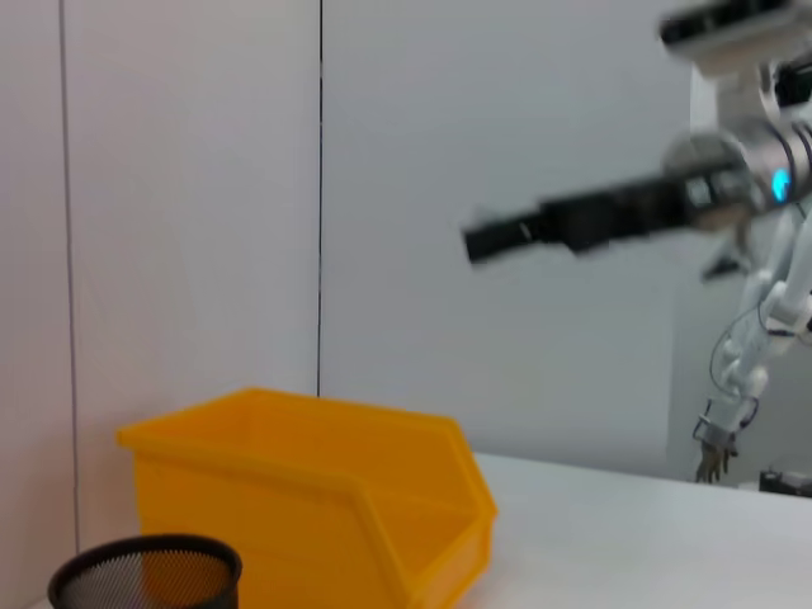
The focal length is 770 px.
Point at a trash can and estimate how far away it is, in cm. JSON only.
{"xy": [159, 580], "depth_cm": 38.6}
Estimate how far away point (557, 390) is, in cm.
84.3
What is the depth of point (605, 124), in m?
0.797
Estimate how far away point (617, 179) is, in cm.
80.1
